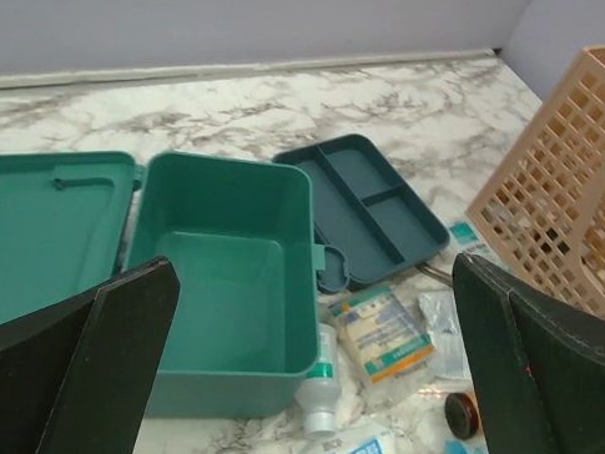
Depth to point (408,337), please. [millimeters] Leave out the unit.
=> 521
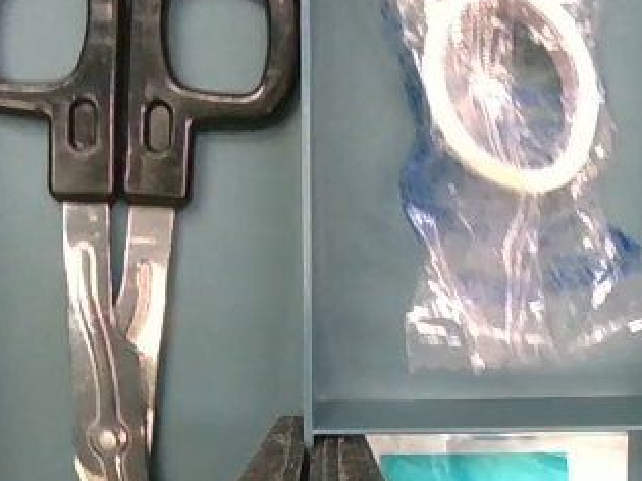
Depth to point (180,117), please. [millimeters] Leave out the unit.
=> 148
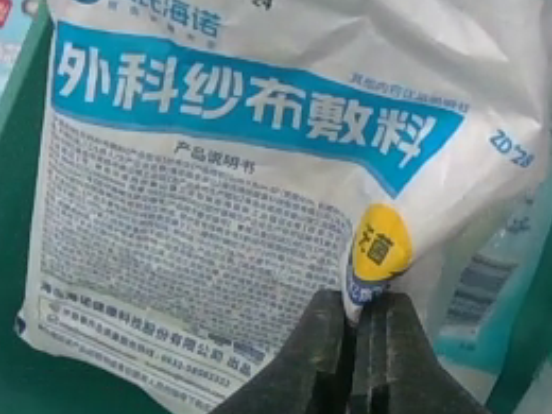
Depth to point (79,300), please. [millimeters] Leave out the unit.
=> 169
